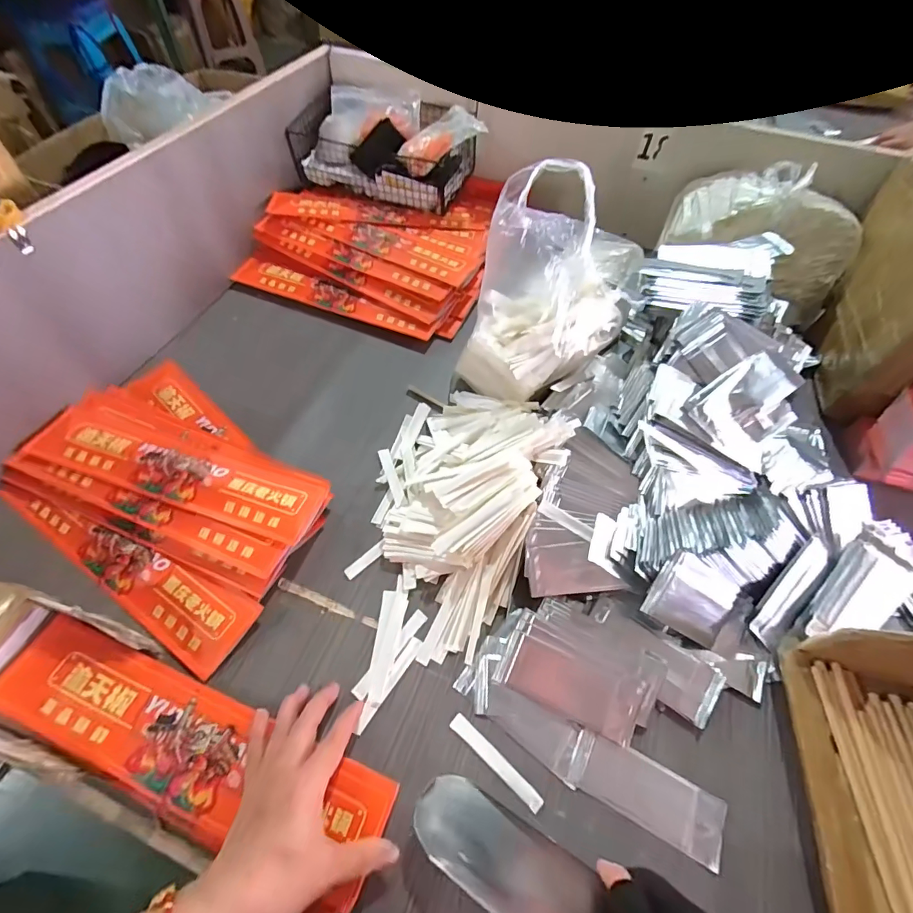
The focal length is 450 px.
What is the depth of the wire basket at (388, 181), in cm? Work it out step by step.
Opposite edges: (285, 136), (476, 162)
Actual size ≈ 32.2 cm
Apparent size = √((476 − 285)² + (162 − 136)²) = 193 px
Depth = focal length × actual size ÷ apparent size = 450 × 32.2 ÷ 193 = 75.1 cm
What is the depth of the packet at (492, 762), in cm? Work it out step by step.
Opposite edges: (453, 718), (541, 808)
Actual size ≈ 10.6 cm
Apparent size = √((541 − 453)² + (808 − 718)²) = 126 px
Depth = focal length × actual size ÷ apparent size = 450 × 10.6 ÷ 126 = 37.9 cm
